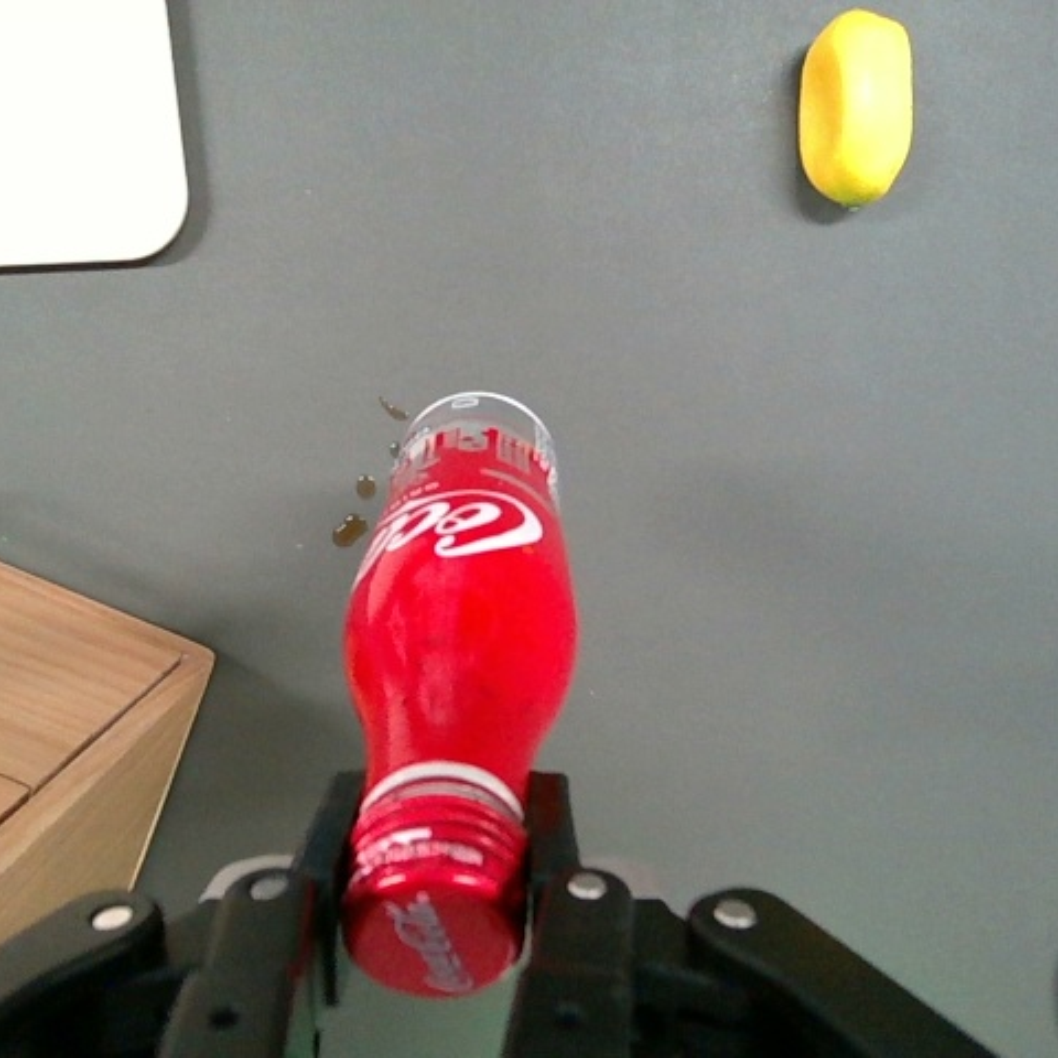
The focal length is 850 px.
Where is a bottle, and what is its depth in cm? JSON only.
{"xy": [463, 622], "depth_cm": 15.2}
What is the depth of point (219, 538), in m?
0.489
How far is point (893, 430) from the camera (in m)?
0.461
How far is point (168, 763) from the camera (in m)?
0.491
